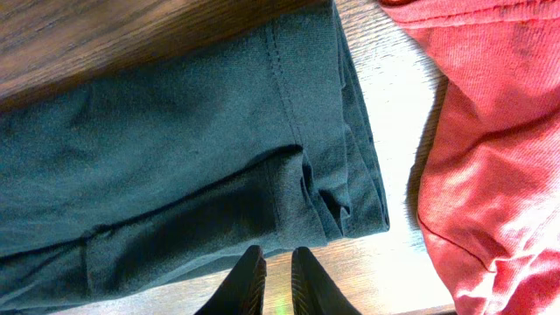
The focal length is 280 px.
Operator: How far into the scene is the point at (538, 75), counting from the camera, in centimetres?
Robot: ~9.3 cm
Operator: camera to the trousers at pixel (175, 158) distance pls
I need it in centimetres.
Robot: ~14.6 cm
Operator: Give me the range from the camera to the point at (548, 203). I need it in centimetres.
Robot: ~12.3 cm
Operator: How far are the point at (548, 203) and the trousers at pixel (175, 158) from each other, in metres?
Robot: ~0.173 m
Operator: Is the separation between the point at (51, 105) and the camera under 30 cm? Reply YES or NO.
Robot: YES
